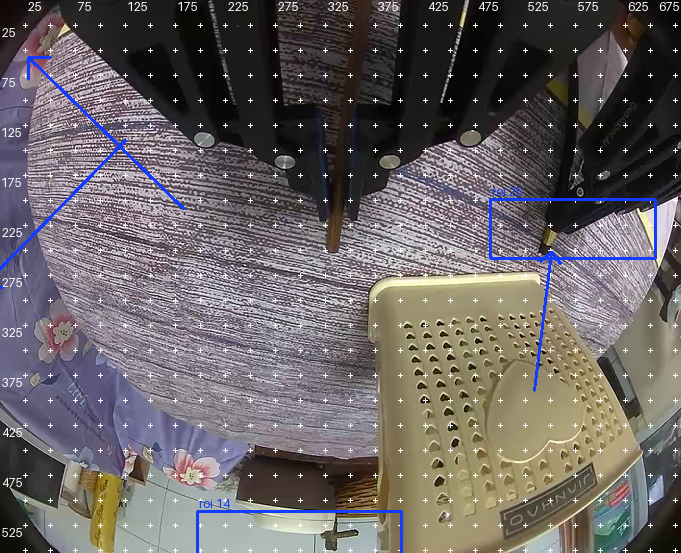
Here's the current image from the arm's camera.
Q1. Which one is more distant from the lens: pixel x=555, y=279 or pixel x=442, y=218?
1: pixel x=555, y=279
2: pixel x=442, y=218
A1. 1

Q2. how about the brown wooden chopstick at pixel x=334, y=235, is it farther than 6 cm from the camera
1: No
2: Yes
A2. 2

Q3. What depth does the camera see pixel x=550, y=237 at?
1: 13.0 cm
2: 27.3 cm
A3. 1

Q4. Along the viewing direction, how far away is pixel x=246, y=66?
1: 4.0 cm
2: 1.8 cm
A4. 1

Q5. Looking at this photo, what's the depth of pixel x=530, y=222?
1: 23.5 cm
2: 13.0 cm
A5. 2

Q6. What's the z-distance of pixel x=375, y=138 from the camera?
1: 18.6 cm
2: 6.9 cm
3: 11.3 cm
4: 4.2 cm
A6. 2

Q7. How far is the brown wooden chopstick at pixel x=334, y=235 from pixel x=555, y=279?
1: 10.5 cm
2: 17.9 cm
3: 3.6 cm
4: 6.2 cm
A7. 2

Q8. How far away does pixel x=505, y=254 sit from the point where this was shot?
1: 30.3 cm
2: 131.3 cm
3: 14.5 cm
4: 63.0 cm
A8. 3

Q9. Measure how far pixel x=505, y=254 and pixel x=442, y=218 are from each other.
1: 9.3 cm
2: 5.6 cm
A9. 2

